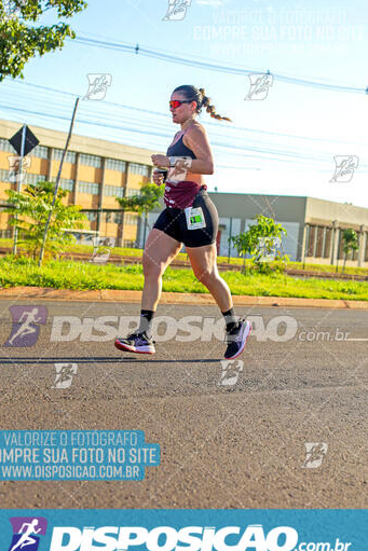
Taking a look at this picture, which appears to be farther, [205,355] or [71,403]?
[205,355]

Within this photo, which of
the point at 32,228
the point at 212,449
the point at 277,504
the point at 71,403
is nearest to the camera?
the point at 277,504

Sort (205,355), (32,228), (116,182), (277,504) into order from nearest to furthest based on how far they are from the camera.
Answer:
1. (277,504)
2. (205,355)
3. (32,228)
4. (116,182)

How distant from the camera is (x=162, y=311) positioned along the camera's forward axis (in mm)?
9127

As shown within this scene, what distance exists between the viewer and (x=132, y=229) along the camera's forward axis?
69.3m

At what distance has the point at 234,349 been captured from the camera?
5.03 meters

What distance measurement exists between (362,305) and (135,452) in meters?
13.2

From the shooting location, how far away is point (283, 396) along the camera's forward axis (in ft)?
13.1

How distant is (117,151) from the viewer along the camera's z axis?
6754 centimetres

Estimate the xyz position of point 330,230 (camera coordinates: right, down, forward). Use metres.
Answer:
(14.72, -4.55, 65.30)

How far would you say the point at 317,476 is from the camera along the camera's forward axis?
2560 millimetres

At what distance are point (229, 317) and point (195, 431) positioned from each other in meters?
2.08

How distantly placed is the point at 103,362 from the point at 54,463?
2263mm

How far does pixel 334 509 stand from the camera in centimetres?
225

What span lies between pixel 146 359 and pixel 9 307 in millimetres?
3480

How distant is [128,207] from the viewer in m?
54.6

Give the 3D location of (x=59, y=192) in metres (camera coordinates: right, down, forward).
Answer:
(-2.61, -1.75, 13.61)

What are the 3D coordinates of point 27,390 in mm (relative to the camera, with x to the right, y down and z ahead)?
(-884, 652, 3662)

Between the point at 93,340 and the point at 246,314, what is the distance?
444 centimetres

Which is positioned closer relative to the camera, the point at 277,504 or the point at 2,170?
the point at 277,504

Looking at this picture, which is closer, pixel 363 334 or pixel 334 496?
pixel 334 496

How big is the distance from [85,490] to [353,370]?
3.32m

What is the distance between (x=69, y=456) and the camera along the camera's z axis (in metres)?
2.60
